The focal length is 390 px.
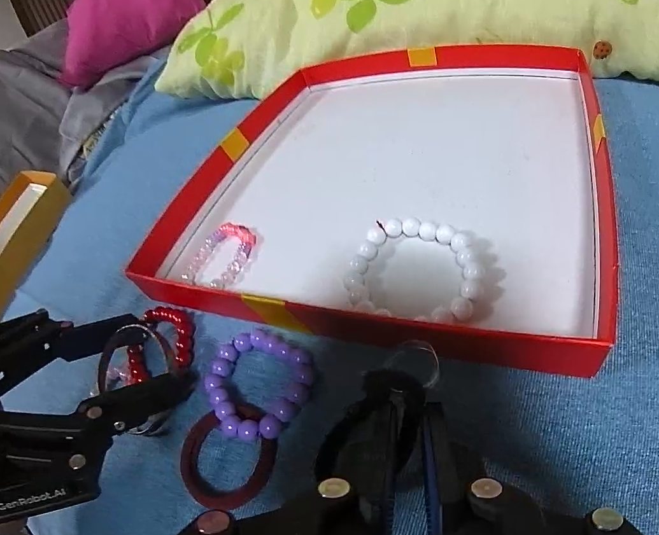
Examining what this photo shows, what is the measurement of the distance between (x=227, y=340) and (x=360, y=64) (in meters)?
0.277

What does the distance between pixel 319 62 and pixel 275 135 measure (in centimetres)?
10.3

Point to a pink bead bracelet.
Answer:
(228, 258)

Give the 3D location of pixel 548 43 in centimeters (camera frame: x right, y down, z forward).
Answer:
(16.6, -19.2, 24.7)

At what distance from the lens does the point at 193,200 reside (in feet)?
0.917

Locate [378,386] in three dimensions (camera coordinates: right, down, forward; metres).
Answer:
(0.015, 0.038, 0.122)

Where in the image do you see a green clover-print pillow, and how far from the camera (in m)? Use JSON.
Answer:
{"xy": [524, 8], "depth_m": 0.242}

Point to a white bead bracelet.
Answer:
[461, 256]

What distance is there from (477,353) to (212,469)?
129mm

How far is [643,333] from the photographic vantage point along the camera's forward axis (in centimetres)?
12.2

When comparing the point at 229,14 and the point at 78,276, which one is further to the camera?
the point at 229,14

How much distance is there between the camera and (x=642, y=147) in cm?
18.5

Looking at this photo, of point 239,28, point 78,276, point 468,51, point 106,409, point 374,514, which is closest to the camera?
point 374,514

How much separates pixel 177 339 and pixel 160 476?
77 mm

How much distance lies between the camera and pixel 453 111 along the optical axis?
0.259 meters

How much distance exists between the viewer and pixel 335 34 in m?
0.343

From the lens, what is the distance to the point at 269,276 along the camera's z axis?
216mm

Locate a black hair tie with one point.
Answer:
[378, 389]

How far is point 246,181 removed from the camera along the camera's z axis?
11.66 inches

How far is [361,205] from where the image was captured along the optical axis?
0.734ft

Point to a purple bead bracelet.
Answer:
(264, 389)

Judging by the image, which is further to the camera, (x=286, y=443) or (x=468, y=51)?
(x=468, y=51)

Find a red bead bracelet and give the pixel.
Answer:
[182, 330]
